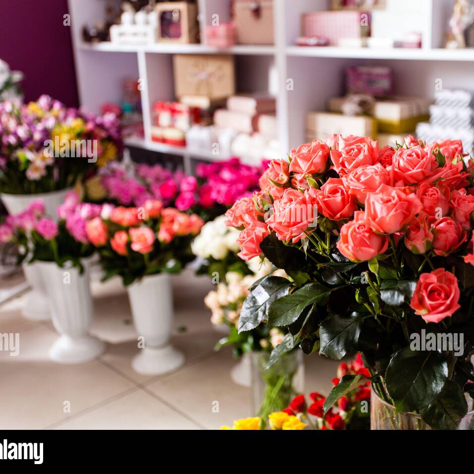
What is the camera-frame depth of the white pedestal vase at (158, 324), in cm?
224.0
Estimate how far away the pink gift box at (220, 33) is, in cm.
280.9
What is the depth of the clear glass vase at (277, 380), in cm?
165.0
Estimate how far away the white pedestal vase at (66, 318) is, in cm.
231.8
